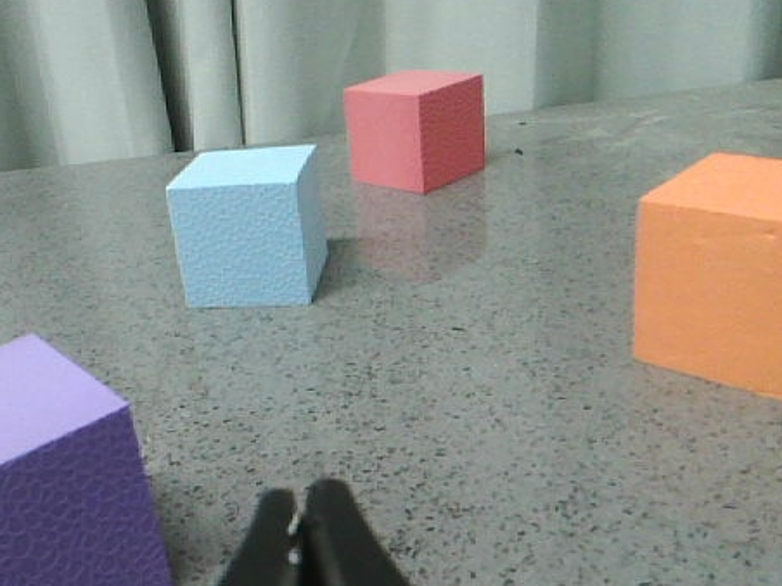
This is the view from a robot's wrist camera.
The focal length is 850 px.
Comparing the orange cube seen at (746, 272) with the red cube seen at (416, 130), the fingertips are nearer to the orange cube.
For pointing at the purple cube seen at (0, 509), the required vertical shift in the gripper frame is down.
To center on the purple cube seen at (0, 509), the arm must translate left.
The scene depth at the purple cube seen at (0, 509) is 193 mm.
